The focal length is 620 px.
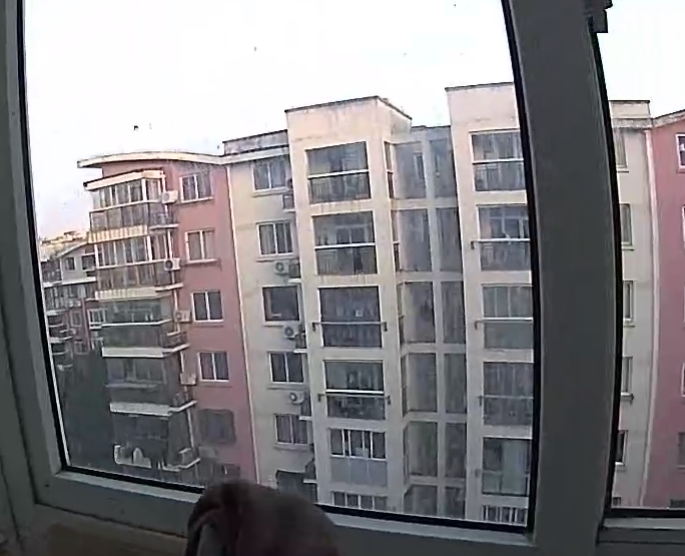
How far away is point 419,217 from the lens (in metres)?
0.567

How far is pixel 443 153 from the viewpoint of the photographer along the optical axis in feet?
1.798

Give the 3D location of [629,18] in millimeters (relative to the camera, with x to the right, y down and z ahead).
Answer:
(262, -240, 480)

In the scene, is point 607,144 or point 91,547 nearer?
point 607,144

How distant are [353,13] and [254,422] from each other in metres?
0.435

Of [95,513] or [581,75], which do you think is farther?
[95,513]

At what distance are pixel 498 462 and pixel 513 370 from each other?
0.094 metres

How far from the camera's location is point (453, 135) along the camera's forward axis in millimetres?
542

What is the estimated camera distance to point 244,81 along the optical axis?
1.946ft

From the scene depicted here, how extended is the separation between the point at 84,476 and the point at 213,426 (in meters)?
0.216

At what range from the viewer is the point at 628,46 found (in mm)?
486

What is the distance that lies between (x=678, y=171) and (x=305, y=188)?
13.95 inches

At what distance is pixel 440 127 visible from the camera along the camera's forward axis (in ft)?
1.785

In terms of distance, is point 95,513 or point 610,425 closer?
point 610,425

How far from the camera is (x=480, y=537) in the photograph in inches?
21.78

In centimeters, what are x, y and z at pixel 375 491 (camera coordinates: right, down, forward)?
(3.7, 22.1, 61.9)

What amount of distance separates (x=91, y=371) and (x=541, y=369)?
523 millimetres

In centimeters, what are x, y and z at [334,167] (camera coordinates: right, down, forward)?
(-0.6, -10.5, 58.4)

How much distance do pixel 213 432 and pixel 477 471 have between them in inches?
11.63

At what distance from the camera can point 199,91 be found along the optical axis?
60.9 cm

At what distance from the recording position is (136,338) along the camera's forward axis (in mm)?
683
